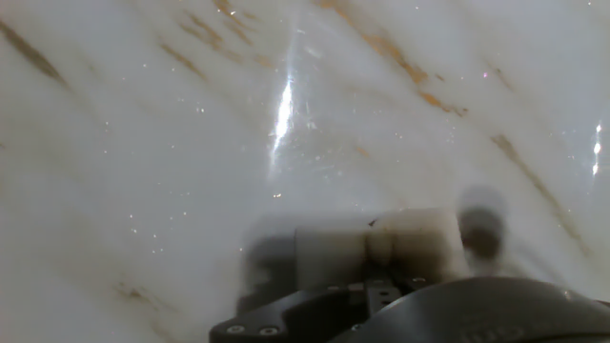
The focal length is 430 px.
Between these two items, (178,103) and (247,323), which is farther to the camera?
(178,103)

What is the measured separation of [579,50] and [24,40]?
0.298 m

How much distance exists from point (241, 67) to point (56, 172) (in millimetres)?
110

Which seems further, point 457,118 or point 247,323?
point 457,118

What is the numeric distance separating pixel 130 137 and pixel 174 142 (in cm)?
2.3

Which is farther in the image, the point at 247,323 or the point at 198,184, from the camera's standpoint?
the point at 198,184

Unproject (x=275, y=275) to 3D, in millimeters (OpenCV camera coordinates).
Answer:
(-19, 54, 229)

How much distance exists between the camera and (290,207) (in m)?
0.230

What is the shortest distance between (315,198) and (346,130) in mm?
41

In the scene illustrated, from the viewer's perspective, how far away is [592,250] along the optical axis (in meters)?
0.238

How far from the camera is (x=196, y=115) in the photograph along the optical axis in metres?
0.227

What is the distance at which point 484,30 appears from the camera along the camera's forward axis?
0.236 meters

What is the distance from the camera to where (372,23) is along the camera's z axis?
0.765 ft

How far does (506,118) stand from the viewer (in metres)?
0.236

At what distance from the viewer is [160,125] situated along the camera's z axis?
8.91 inches

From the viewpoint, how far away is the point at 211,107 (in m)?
0.228

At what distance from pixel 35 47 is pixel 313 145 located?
6.00 inches

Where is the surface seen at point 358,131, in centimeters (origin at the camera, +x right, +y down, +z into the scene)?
(2.6, -2.3, 23.2)

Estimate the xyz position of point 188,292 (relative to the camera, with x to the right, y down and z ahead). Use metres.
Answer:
(-0.064, 0.062, 0.226)

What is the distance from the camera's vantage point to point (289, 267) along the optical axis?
0.229 metres

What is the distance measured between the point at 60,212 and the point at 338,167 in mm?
146
